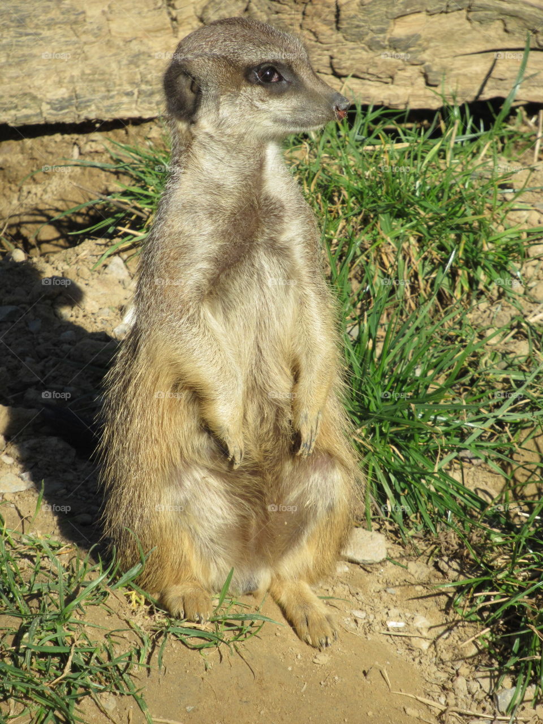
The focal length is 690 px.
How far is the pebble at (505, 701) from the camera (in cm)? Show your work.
Endpoints: (513, 686), (502, 713)
Actual size ≈ 12.7 cm
Apparent size = √((513 − 502)² + (713 − 686)²) = 29 px
Distance = focal length × actual size ÷ apparent size = 690 × 12.7 ÷ 29 = 302.2 cm
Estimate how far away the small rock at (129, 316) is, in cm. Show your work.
Endpoints: (132, 304), (126, 325)
Actual size ≈ 11.4 cm
Apparent size = √((132 − 126)² + (325 − 304)²) = 22 px
Distance = focal length × actual size ÷ apparent size = 690 × 11.4 ÷ 22 = 357.5 cm
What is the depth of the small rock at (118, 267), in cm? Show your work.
Endpoints: (106, 266), (129, 278)
Actual size ≈ 18.7 cm
Apparent size = √((129 − 106)² + (278 − 266)²) = 26 px
Distance = focal length × actual size ÷ apparent size = 690 × 18.7 ÷ 26 = 496.3 cm
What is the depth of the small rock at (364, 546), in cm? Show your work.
Endpoints: (342, 552), (387, 552)
Actual size ≈ 23.8 cm
Apparent size = 387 − 342 = 45 px
Distance = focal length × actual size ÷ apparent size = 690 × 23.8 ÷ 45 = 364.9 cm
